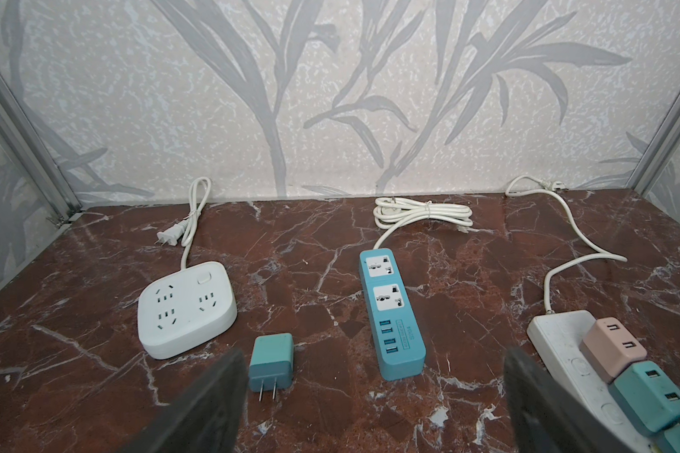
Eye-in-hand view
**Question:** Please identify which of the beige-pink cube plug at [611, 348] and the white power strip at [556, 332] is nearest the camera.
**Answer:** The beige-pink cube plug sits closer.

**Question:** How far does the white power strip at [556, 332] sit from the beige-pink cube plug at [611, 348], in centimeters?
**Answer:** Roughly 5.8 centimeters in a straight line.

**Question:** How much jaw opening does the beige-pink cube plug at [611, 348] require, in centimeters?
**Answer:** Around 4.9 centimeters, I'd say.

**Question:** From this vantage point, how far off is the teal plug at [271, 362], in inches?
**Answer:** It's about 11.9 inches away.

